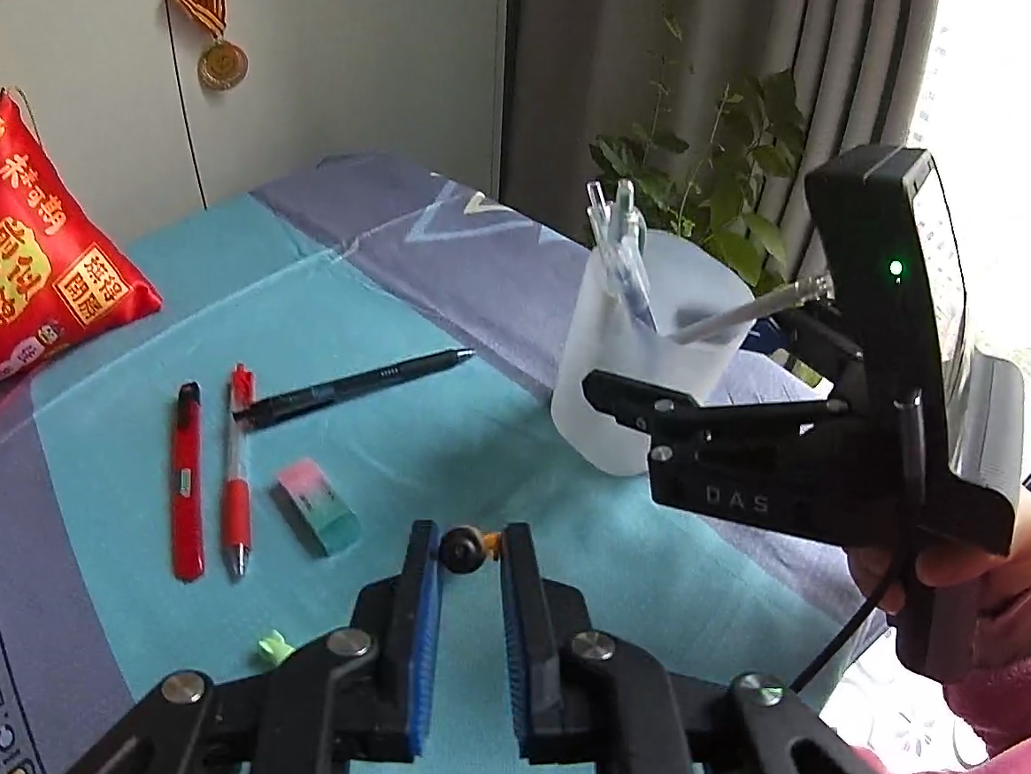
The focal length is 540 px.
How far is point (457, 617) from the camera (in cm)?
20.8
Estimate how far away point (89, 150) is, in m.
0.473
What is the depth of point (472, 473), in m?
0.259
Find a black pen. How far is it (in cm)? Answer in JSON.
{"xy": [271, 409], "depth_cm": 26.9}
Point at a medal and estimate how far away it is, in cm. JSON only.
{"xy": [221, 65], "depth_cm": 51.5}
